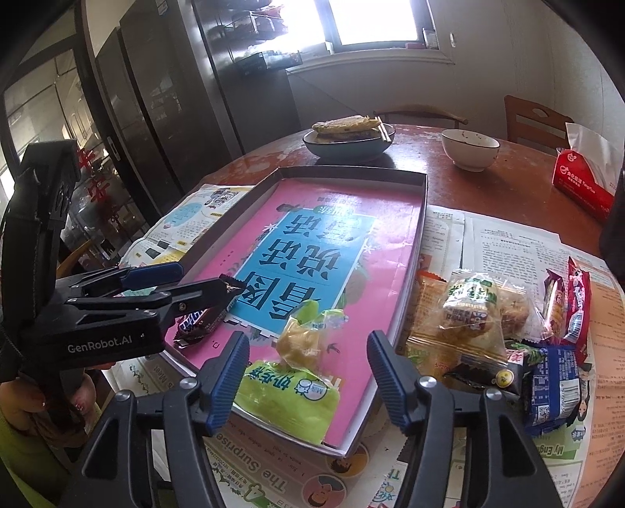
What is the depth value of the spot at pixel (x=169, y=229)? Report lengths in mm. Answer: The depth is 391 mm.
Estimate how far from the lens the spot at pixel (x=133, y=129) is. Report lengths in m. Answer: 0.899 m.
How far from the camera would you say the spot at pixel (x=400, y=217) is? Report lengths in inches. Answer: The spot at pixel (x=400, y=217) sits about 9.8 in away.
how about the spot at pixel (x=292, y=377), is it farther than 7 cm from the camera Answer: Yep.
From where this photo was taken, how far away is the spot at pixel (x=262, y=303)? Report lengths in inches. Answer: Its depth is about 8.2 in.
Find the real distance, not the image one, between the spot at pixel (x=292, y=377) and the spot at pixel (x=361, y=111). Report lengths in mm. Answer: 1367 mm
